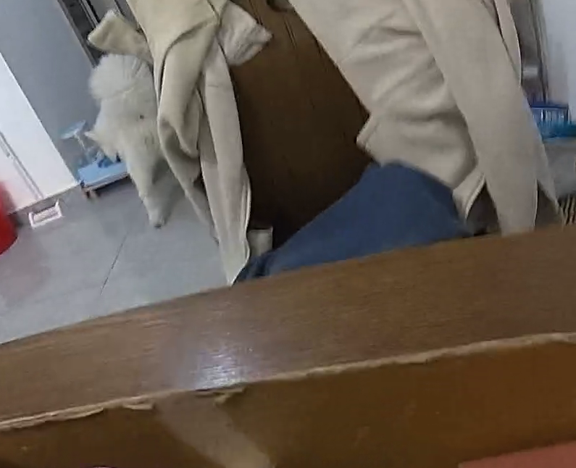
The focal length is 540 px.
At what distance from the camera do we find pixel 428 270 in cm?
25.7

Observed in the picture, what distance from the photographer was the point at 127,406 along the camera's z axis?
0.144m

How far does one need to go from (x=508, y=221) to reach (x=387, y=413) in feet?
2.078

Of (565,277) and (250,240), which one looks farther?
(250,240)

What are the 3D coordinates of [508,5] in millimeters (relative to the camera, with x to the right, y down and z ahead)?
(284, -316, 624)

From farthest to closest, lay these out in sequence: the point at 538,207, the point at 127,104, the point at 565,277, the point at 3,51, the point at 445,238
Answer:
the point at 3,51
the point at 127,104
the point at 538,207
the point at 445,238
the point at 565,277

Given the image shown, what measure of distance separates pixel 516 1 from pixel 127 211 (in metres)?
1.700

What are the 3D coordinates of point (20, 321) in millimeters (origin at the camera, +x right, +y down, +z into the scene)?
(-1010, 290, 1850)

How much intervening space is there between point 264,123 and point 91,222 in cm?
176.4

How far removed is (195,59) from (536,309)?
0.597 meters

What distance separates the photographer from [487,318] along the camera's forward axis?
0.221 m

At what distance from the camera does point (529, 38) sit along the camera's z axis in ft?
4.825

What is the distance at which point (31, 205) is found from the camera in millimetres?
2559

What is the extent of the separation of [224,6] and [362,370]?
0.667 meters

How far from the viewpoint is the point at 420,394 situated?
0.435ft

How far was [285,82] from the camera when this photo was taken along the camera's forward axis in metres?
0.730

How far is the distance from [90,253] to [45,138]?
2.358 ft

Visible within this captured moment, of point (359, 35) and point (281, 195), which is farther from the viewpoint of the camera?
point (281, 195)

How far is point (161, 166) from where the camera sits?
202.7cm

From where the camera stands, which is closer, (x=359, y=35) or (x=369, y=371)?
(x=369, y=371)

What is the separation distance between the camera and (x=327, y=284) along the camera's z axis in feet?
0.886

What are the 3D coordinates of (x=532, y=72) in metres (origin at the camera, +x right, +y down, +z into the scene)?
(0.753, -0.545, 1.524)

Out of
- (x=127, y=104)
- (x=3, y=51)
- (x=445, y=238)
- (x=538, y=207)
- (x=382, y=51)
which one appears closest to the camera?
(x=445, y=238)
